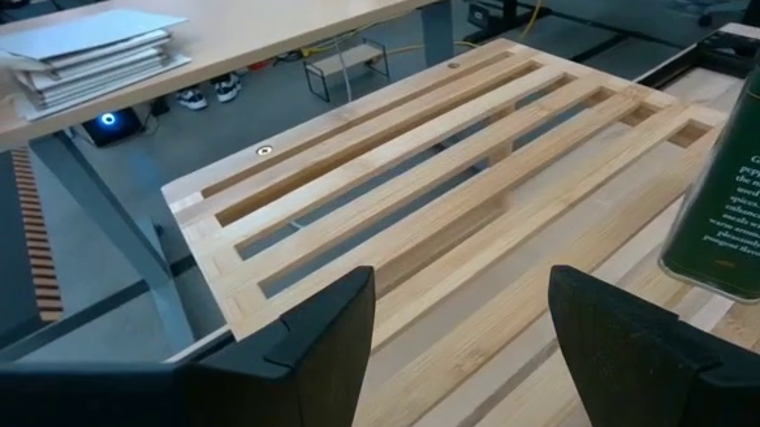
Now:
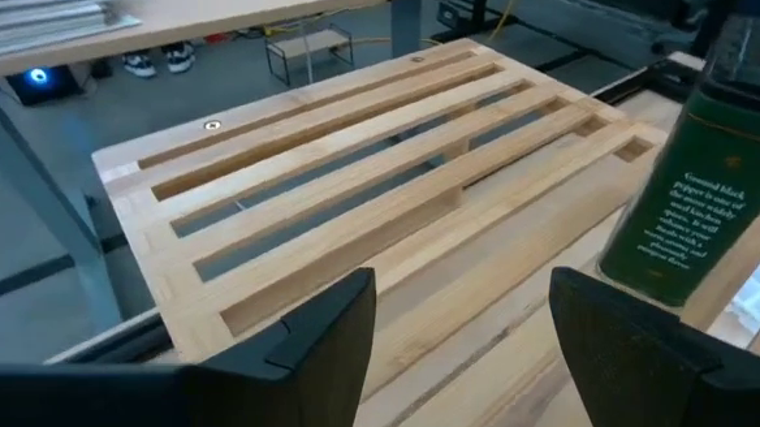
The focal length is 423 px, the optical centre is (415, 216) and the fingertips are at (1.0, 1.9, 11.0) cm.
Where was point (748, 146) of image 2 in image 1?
out of view
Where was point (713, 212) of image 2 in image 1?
out of view
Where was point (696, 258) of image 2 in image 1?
out of view
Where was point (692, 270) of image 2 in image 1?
out of view
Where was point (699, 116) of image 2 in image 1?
out of view
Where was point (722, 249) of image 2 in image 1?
out of view
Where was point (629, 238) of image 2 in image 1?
[692, 229]
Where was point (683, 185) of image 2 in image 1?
[750, 169]
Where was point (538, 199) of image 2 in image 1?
[589, 196]
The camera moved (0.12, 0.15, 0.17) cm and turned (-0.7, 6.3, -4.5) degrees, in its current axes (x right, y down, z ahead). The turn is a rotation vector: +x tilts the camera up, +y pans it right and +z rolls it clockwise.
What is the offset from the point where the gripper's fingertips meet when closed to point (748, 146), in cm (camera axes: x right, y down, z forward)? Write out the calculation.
Same point in image 1: out of view, so can't triangulate
Depth: about 10.8 cm
Right of the camera = (x - centre x) * depth / focal length = (748 - 415) * 10.8 / 423 = 8.5 cm
Down from the camera = (y - centre y) * depth / focal length = (146 - 216) * 10.8 / 423 = -1.8 cm
Offset = (right, down, depth) - fingertips = (8.5, -1.8, 10.8) - (1.0, 1.9, 11.0) = (7.5, -3.7, -0.2) cm
Between the fingers? no
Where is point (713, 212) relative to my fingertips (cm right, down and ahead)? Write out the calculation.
Same point in image 1: out of view, so can't triangulate
Depth: about 12.2 cm
Right of the camera = (x - centre x) * depth / focal length = (713 - 415) * 12.2 / 423 = 8.6 cm
Down from the camera = (y - centre y) * depth / focal length = (212 - 216) * 12.2 / 423 = -0.1 cm
Offset = (right, down, depth) - fingertips = (8.6, -0.1, 12.2) - (1.0, 1.9, 11.0) = (7.6, -2.0, 1.2) cm
Between the fingers? no
